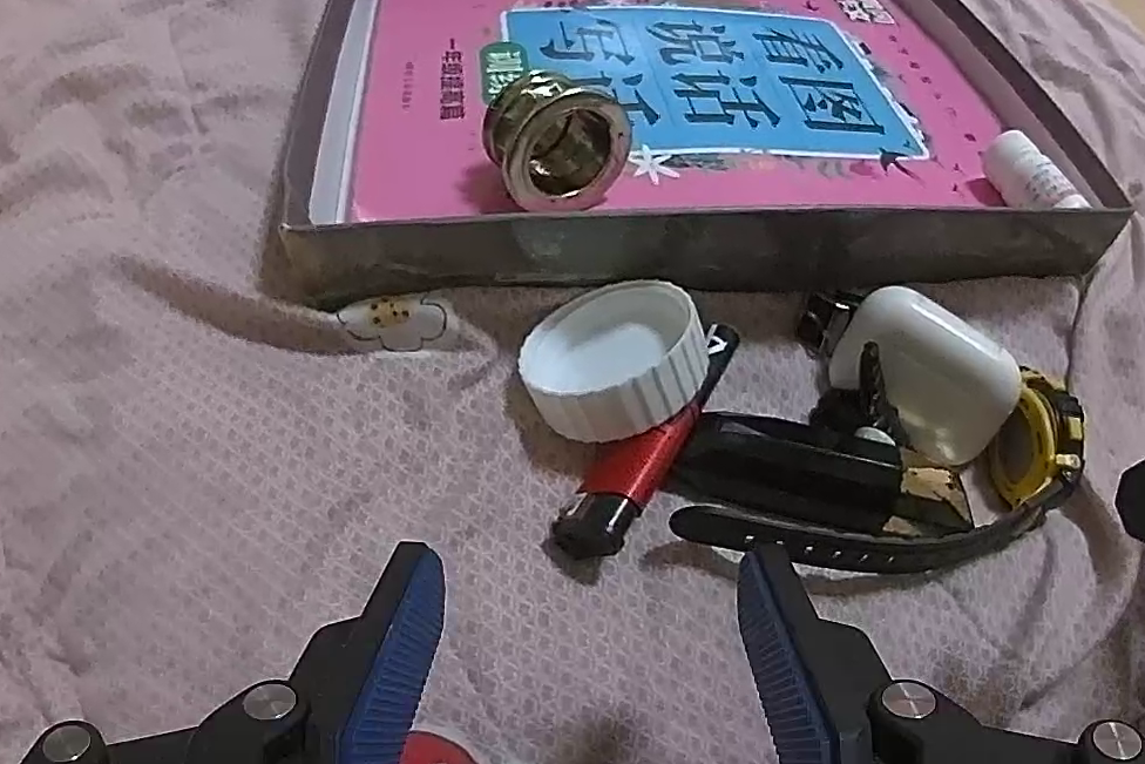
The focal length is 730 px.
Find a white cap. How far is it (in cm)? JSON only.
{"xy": [616, 360], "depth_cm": 19.3}
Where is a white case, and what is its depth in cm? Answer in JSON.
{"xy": [933, 378], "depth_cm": 20.3}
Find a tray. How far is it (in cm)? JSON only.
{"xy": [704, 249], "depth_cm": 21.0}
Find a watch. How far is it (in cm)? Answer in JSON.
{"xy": [1032, 443], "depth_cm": 19.2}
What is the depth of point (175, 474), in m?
0.17
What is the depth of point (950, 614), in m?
0.17
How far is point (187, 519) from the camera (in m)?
0.17
